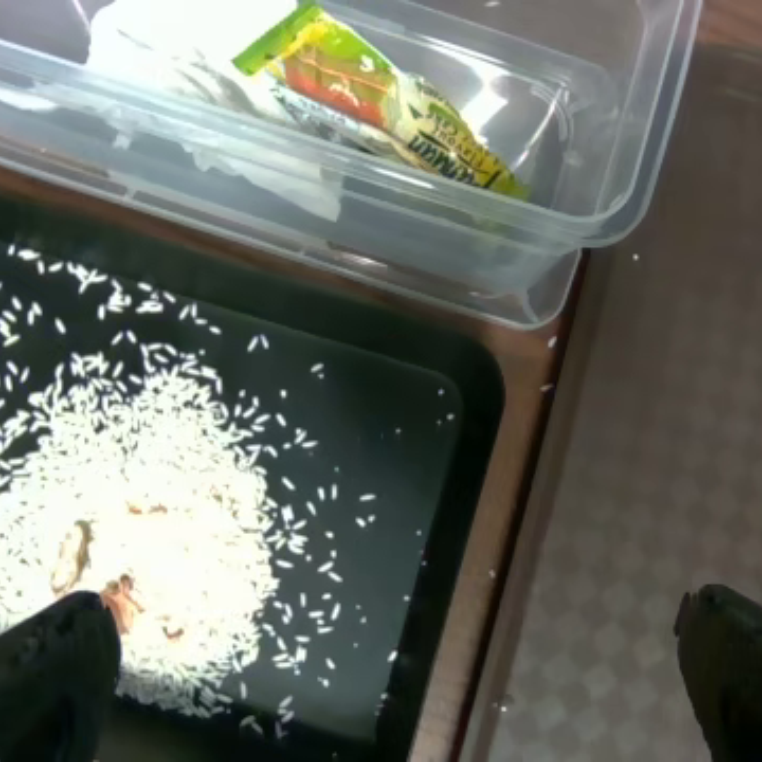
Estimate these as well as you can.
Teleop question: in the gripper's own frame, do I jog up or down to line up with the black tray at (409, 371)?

Down.

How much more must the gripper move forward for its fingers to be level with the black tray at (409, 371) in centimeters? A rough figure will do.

Approximately 21cm.

